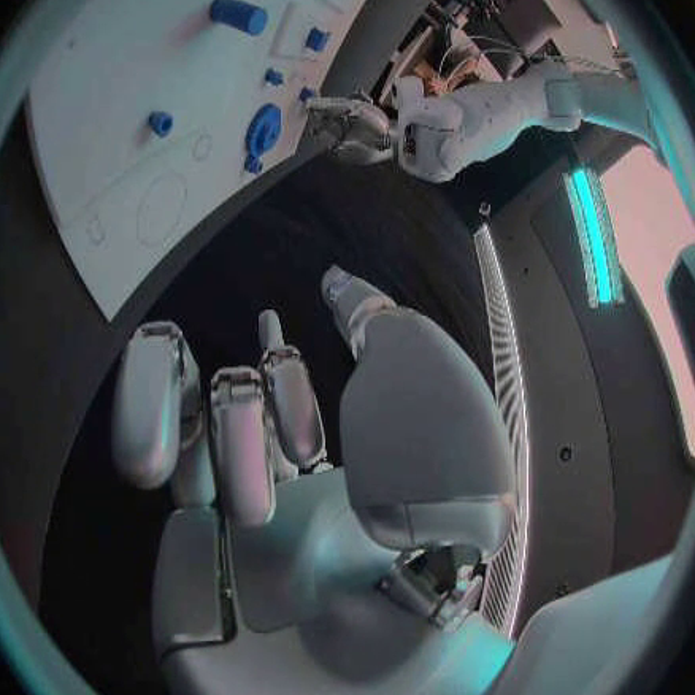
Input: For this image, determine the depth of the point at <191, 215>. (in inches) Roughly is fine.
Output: 8
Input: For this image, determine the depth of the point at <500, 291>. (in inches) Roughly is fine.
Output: 66
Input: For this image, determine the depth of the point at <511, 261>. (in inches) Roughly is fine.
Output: 67
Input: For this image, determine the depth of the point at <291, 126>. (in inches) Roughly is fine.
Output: 11
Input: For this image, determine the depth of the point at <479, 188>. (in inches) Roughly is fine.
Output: 79
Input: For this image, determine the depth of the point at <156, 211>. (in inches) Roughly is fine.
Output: 5
